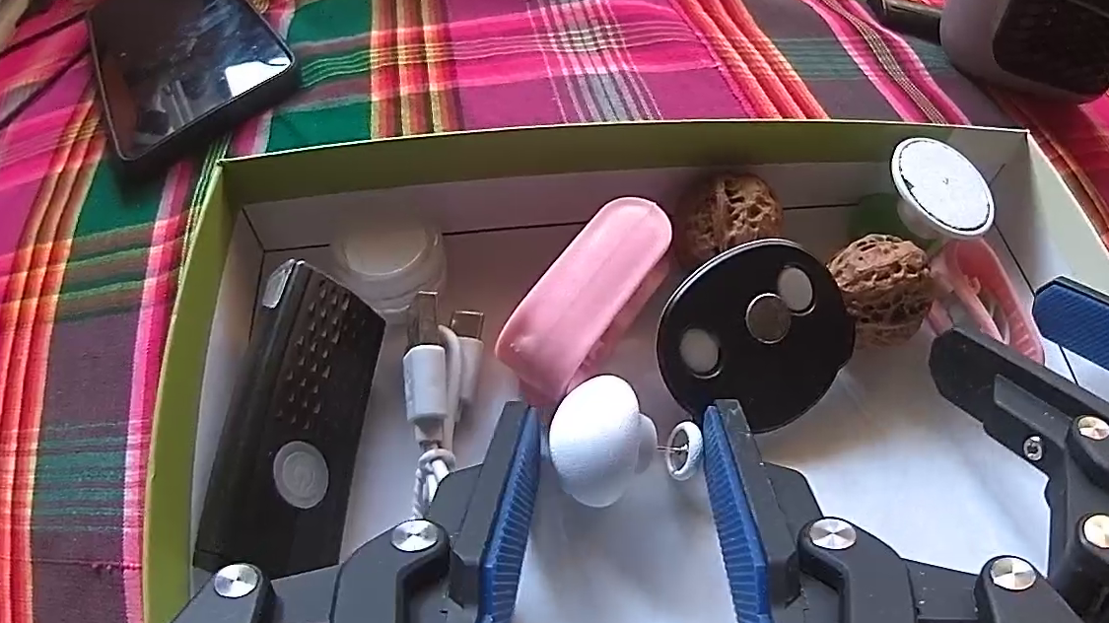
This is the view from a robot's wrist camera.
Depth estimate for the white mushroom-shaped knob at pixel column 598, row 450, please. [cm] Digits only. 10.7
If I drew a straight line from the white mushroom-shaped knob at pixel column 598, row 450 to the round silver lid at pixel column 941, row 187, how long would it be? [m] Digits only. 0.112
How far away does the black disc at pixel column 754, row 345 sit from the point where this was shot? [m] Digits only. 0.129
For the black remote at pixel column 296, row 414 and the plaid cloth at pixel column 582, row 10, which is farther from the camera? plaid cloth
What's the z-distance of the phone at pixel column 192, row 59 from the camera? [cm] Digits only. 17.9
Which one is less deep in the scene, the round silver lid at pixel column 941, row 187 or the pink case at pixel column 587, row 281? pink case
